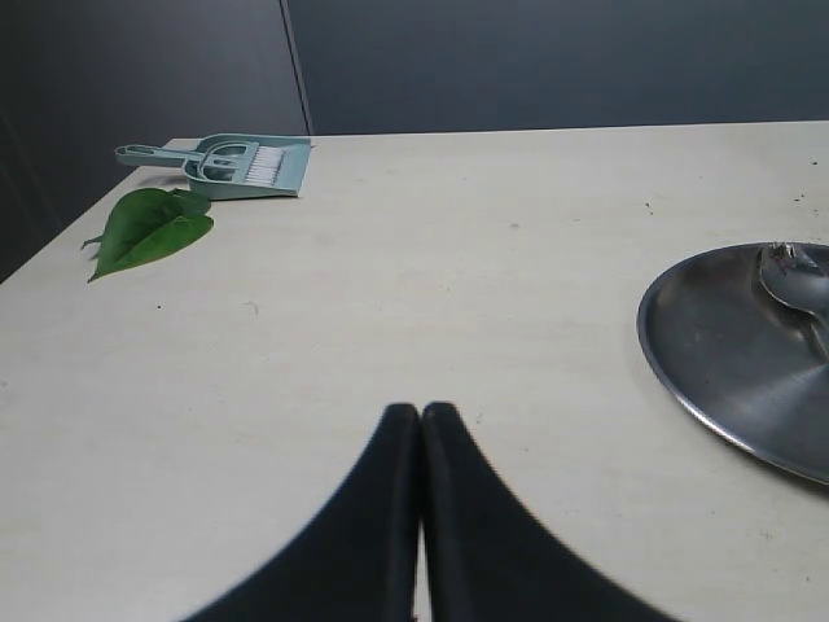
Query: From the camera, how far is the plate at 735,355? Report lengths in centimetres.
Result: about 36.6 cm
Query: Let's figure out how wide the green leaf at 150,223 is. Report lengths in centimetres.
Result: about 9.6 cm
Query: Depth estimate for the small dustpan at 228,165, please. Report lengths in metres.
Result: about 0.622 m
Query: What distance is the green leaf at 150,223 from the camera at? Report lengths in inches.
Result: about 21.5 in
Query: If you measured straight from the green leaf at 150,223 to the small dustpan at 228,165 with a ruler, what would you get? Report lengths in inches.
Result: about 4.3 in
